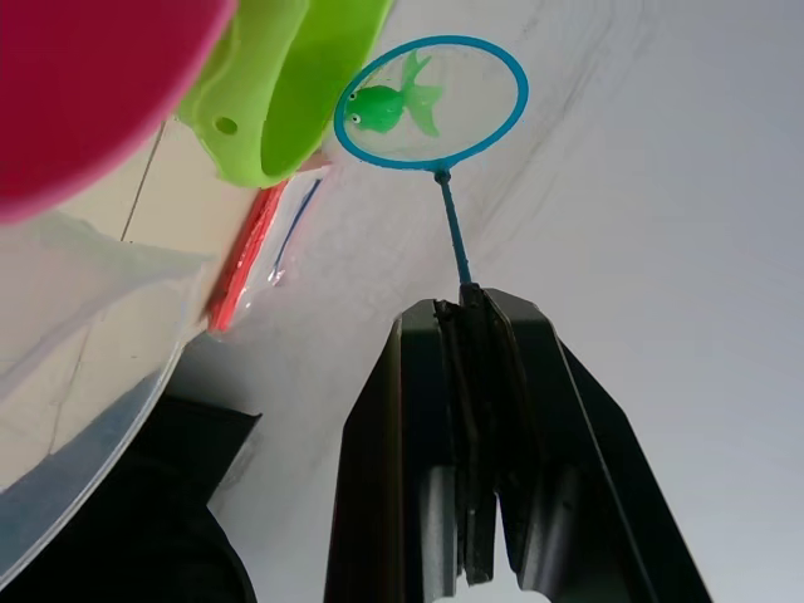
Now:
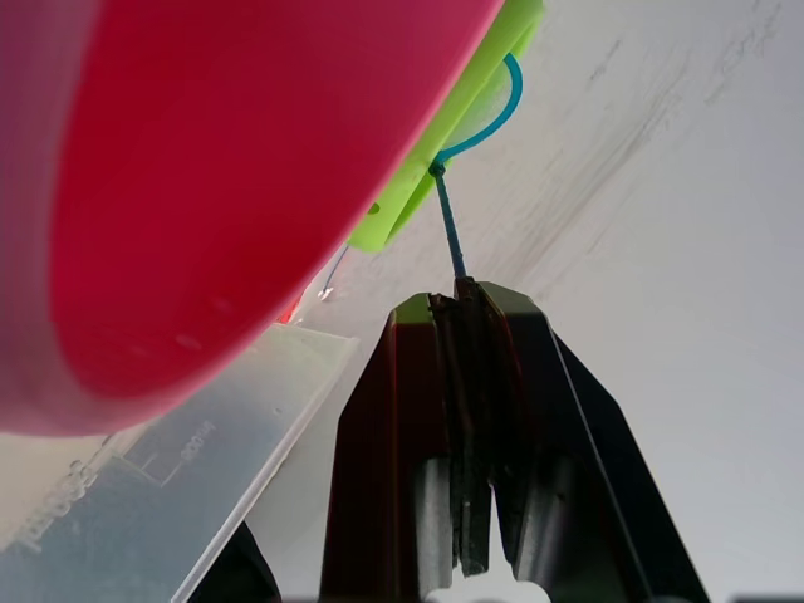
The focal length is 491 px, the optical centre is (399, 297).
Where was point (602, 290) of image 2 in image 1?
[550, 249]
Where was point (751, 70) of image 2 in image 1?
[674, 19]
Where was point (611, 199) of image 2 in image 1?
[550, 157]
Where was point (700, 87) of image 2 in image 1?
[627, 39]
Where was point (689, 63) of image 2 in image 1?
[615, 16]
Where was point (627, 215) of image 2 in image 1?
[568, 172]
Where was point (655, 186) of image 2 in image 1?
[592, 141]
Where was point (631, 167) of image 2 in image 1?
[567, 124]
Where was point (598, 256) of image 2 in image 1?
[543, 216]
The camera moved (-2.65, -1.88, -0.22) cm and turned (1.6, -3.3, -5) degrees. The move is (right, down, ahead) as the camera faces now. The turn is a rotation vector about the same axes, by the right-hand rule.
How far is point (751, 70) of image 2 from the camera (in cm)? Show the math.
Same point in image 1: (674, 19)
Lens distortion: too large to triangulate
Depth ~ 58.4 cm
